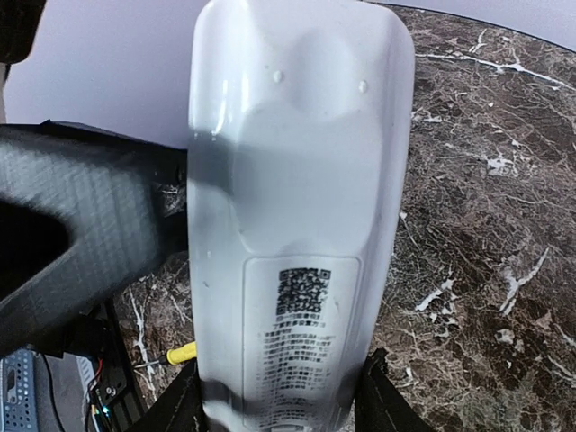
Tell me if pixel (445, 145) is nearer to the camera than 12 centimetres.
No
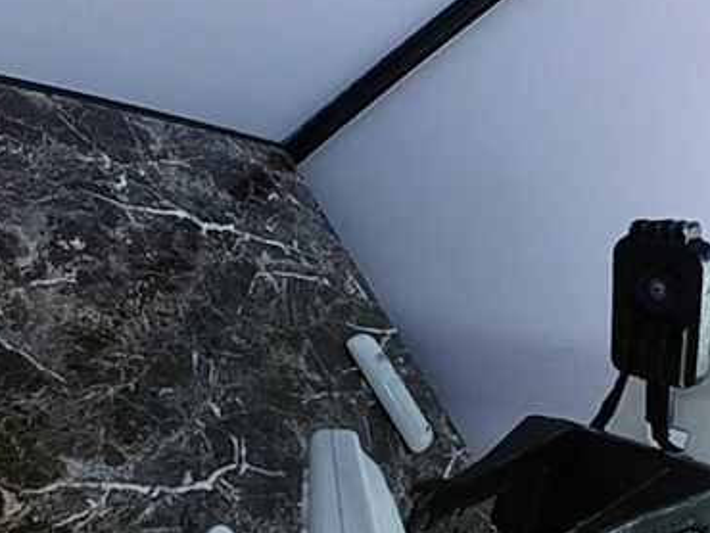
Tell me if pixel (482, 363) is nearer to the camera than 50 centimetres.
No
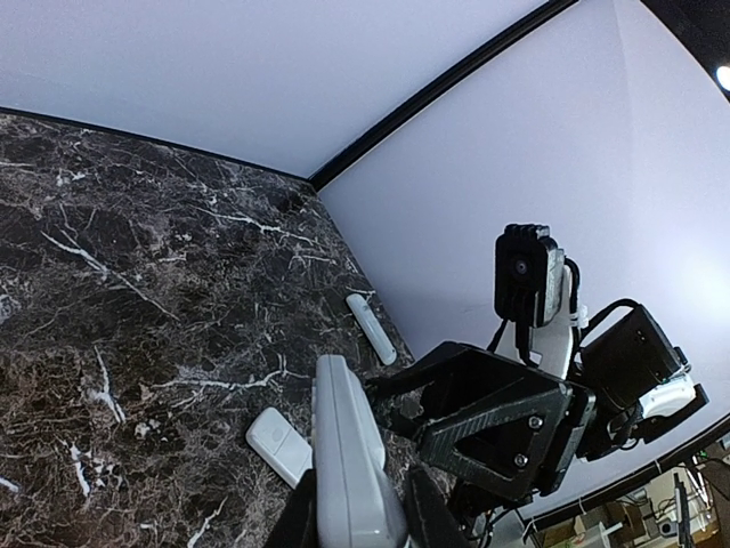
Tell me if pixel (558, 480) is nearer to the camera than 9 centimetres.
No
